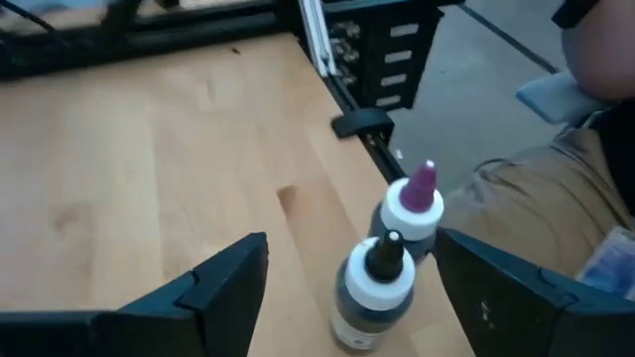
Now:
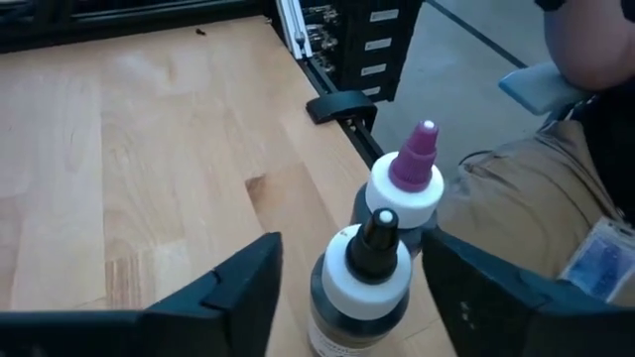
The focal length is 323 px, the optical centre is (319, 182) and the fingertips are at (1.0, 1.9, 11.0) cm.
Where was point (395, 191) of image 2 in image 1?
[404, 212]
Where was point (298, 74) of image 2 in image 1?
[323, 92]
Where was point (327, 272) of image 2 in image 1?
[349, 273]
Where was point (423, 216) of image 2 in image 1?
[426, 231]
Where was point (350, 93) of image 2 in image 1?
[370, 110]
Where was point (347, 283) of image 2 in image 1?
[365, 282]
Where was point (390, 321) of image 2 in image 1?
[399, 312]
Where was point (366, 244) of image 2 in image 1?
[380, 254]
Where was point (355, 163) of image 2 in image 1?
[374, 176]
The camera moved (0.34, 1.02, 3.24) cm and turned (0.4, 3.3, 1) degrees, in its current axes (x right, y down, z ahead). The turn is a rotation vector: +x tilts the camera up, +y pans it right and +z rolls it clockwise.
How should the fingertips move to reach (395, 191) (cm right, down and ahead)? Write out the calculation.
In image 1: (404, 212)
Lens distortion: small
With the camera's turn undone = (404, 212) rotated by (-0.4, -3.3, -1) degrees = (385, 213)
Parallax in y = 213 - 191 = 22 px
Pixels from centre = 213 - 182 = 31 px
Depth = (focal length * move down - pixels from centre * move ahead) / parallax = (323 * 1.02 - 31 * 3.24) / 22 = (329.46 - 100.44) / 22 = 229.02 / 22 = 10.4 cm
Right of the camera = (x - centre x) * depth / focal length = (395 - 319) * 10.4 / 323 = 2.4 cm
Down from the camera = (y - centre y) * depth / focal length = (191 - 182) * 10.4 / 323 = 0.3 cm
Offset = (right, down, depth) - fingertips = (2.4, 0.3, 10.4) - (1.0, 1.9, 11.0) = (1.4, -1.6, -0.6) cm
Between the fingers? maybe
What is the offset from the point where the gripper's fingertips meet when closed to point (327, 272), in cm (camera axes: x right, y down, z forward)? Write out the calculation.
In image 1: (349, 273)
Lens distortion: small
With the camera's turn undone = (349, 273) rotated by (-0.4, -3.3, -1) degrees = (332, 275)
Parallax in x = 332 - 327 = 5 px, too small to triangulate
Depth: about 9.5 cm
Right of the camera = (x - centre x) * depth / focal length = (327 - 319) * 9.5 / 323 = 0.2 cm
Down from the camera = (y - centre y) * depth / focal length = (272 - 182) * 9.5 / 323 = 2.6 cm
Offset = (right, down, depth) - fingertips = (0.2, 2.6, 9.5) - (1.0, 1.9, 11.0) = (-0.8, 0.7, -1.5) cm
Between the fingers? yes
